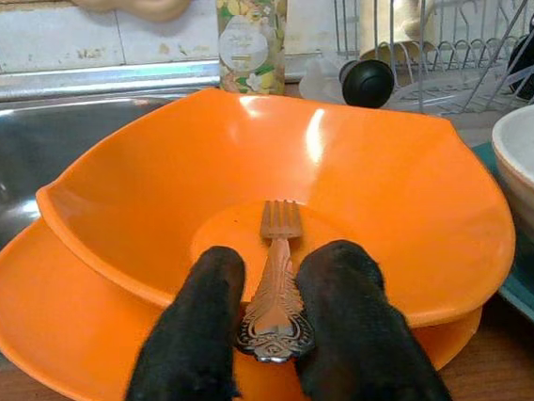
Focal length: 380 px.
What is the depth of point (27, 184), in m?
0.538
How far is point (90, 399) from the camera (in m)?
0.135
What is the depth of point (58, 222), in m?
0.137
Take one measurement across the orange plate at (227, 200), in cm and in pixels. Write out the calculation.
True size ≈ 18.2 cm
Edge pixels: (48, 186), (511, 224)
Size in pixels = √((511 − 48)² + (224 − 186)²) = 465 px
